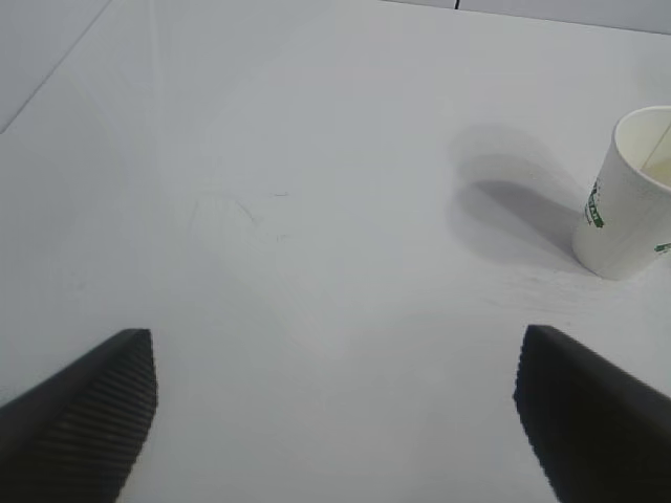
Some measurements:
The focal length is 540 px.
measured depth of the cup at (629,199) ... 14.3 inches
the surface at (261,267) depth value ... 16.9 inches
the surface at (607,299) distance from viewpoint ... 16.6 inches
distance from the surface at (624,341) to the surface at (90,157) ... 18.5 inches
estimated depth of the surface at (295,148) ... 20.1 inches
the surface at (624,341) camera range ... 15.8 inches
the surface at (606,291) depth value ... 16.8 inches
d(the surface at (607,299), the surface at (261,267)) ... 10.7 inches
